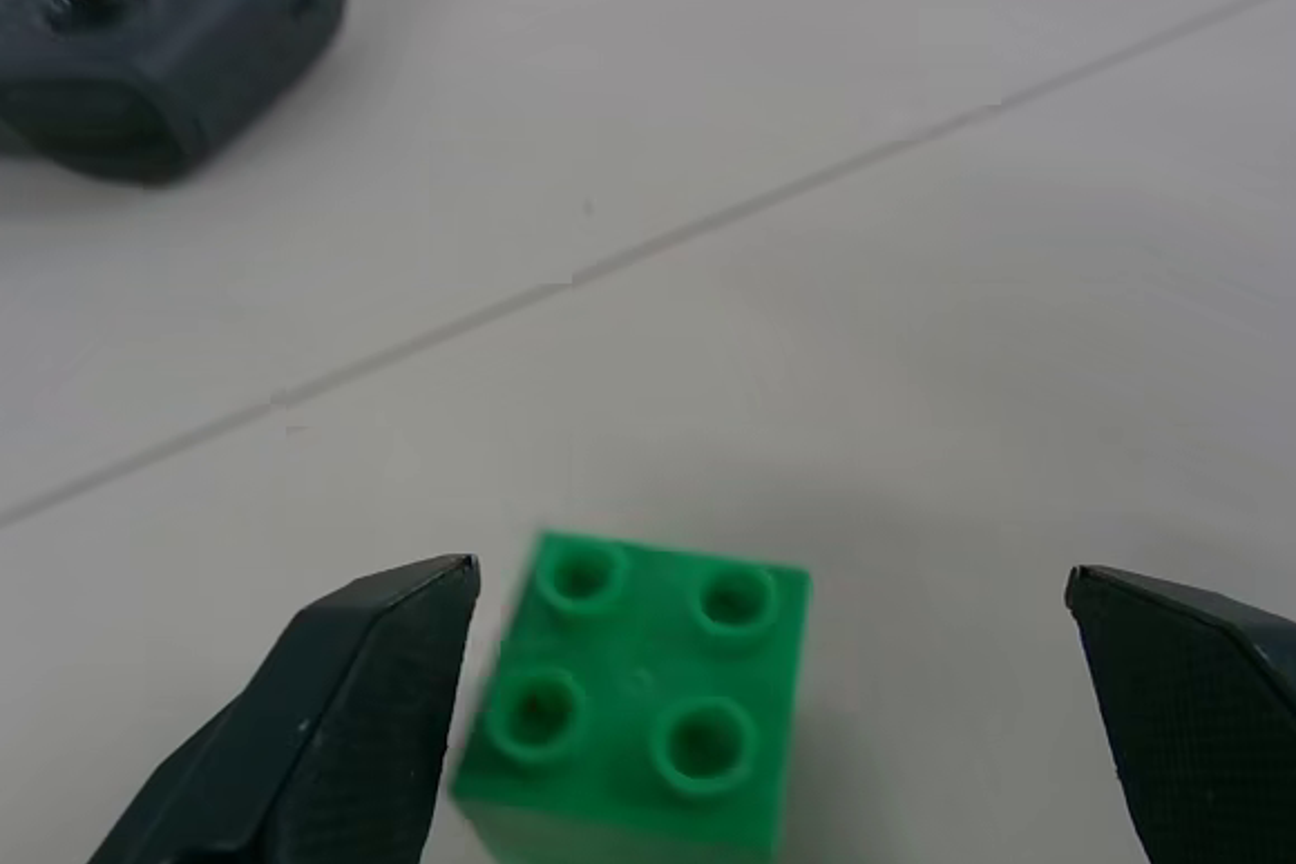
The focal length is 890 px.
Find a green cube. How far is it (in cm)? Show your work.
Pixel: (642, 726)
Edges: (481, 694), (789, 756)
Apparent span = √((789 - 481)² + (756 - 694)²) = 314 px
Physical span ≈ 3.2 cm
Distance from the camera = focal length · physical span / apparent span = 890 · 3.2 / 314 = 9.1 cm
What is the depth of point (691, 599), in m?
0.096
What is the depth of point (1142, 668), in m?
0.085
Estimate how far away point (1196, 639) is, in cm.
7.7
